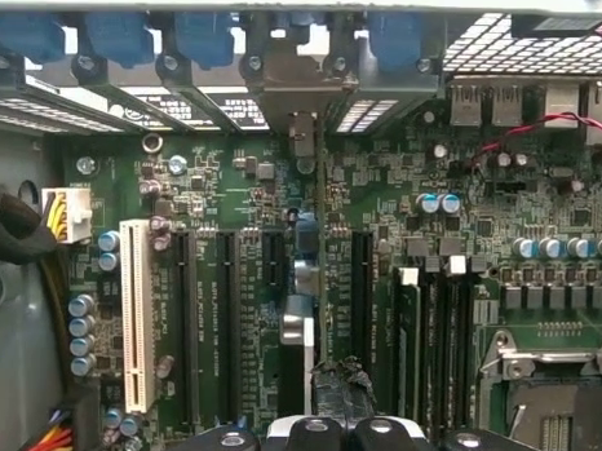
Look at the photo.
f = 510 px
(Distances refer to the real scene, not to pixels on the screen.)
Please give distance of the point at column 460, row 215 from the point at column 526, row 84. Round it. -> About 0.06 m apart.
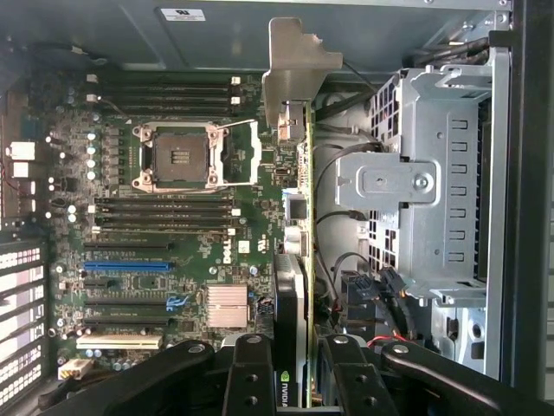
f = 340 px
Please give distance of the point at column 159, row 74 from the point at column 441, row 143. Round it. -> About 0.29 m apart.
